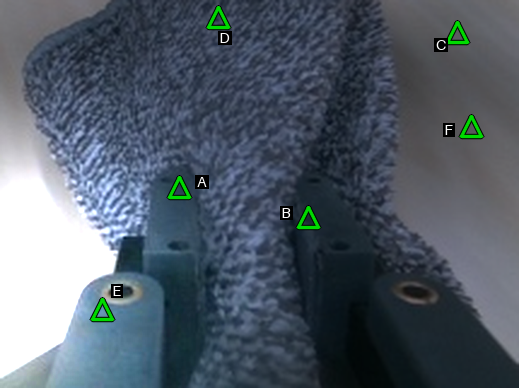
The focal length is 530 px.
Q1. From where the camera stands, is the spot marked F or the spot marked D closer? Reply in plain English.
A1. The spot marked D, it seems.

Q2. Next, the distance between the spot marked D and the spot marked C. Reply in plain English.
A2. Roughly 10.3 cm in a straight line.

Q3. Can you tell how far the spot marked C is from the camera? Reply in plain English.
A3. The depth is 19.3 cm.

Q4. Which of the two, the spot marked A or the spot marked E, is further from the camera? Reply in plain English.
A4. The spot marked A, by depth.

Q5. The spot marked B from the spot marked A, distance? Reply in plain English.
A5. About 2.4 cm apart.

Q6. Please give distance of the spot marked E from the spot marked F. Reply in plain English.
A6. About 14.2 cm.

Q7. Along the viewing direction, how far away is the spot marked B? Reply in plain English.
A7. Estimated at 8.4 cm.

